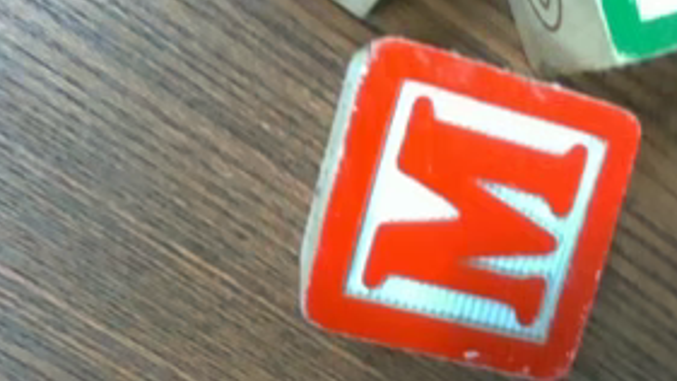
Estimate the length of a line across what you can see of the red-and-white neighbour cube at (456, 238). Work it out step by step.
Actual size ≈ 3.0 cm
Endpoints: (424, 352), (504, 71)
Size in pixels = √((504 − 424)² + (352 − 71)²) = 292 px
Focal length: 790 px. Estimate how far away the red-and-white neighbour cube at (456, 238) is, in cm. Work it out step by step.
Depth = focal length × actual size ÷ size in pixels = 790 × 3.0 ÷ 292 = 8.1 cm
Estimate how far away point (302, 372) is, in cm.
11.2
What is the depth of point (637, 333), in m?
0.117
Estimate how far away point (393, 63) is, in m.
0.077
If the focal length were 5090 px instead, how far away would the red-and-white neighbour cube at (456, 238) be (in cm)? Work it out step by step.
Depth = focal length × actual size ÷ size in pixels = 5090 × 3.0 ÷ 292 = 52.3 cm
